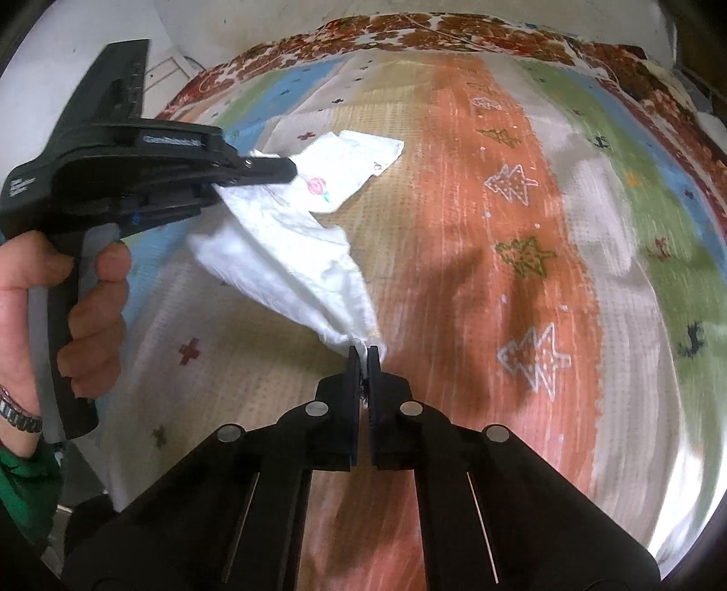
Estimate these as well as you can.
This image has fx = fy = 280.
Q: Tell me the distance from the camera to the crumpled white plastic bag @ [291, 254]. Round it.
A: about 5in
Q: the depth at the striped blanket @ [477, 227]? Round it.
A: about 6in
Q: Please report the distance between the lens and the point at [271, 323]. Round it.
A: about 6in
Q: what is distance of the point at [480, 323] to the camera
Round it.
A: about 5in
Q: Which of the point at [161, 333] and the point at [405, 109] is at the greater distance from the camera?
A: the point at [405, 109]
